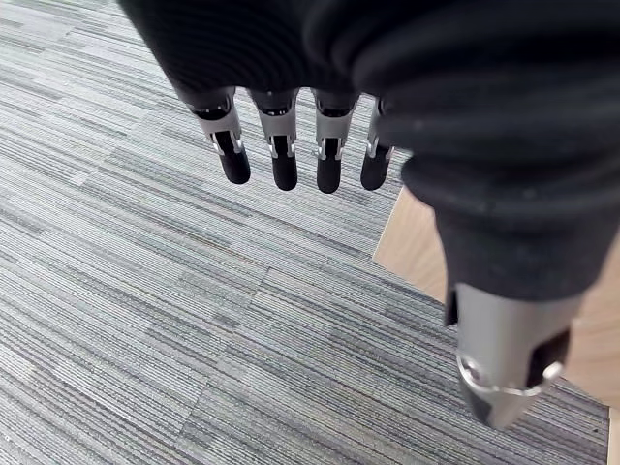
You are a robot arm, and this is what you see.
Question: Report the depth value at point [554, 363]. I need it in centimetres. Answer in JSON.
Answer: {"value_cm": 4.8}

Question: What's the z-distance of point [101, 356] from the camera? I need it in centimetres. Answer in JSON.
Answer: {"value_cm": 48.5}

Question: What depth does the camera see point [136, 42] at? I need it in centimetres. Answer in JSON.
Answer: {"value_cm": 88.1}

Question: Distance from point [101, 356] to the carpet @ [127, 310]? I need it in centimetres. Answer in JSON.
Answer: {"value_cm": 7.8}

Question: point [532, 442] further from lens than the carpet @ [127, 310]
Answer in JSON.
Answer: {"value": false}

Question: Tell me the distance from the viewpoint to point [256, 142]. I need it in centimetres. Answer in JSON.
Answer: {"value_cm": 70.7}

